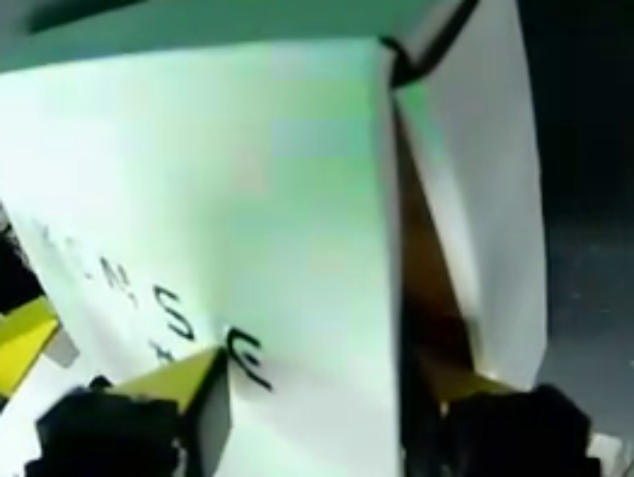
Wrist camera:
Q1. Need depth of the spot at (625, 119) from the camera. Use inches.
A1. Depth: 3.3 in.

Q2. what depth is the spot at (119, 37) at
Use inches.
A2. The camera is 3.9 in from the spot at (119, 37).

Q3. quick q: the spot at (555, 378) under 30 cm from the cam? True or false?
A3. true

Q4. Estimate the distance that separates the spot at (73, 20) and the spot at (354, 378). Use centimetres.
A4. About 15.0 cm.

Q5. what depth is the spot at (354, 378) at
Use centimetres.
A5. 9.1 cm or so.

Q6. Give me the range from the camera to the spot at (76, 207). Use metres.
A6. Roughly 0.136 m from the viewpoint.

